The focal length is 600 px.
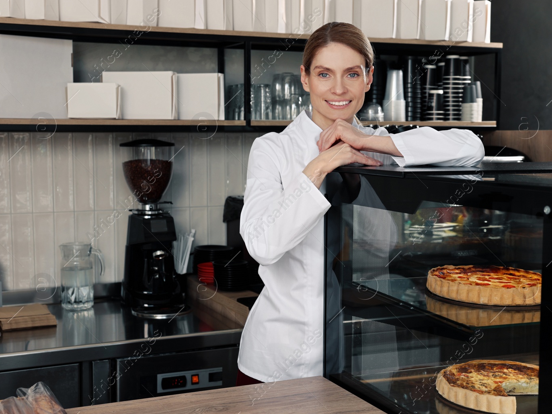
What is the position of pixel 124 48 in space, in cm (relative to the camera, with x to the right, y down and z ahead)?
(-66, -70, 265)

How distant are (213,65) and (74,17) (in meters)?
0.73

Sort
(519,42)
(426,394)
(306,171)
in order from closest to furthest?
(426,394)
(306,171)
(519,42)

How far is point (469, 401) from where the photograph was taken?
884mm

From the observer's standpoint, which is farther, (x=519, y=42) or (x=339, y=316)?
(x=519, y=42)

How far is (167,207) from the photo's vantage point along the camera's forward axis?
2781 millimetres

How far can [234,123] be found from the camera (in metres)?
2.47

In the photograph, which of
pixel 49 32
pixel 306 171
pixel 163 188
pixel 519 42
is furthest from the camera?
pixel 519 42

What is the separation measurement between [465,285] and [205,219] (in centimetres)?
201

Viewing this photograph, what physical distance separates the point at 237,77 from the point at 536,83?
1.51 meters

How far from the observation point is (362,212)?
110 centimetres

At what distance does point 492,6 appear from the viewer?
3.33m

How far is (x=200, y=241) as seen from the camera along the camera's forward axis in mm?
2871

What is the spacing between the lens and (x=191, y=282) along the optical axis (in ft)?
8.91

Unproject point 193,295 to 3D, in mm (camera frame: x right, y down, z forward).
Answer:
(-364, 393, 2682)

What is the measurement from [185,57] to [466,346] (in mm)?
2128

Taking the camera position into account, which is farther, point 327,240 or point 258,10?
point 258,10

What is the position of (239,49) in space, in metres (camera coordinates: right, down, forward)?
(-0.16, -0.71, 2.71)

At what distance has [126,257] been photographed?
255cm

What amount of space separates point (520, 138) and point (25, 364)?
2.30 meters

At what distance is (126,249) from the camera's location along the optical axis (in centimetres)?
253

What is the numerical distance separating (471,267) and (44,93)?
6.01 feet
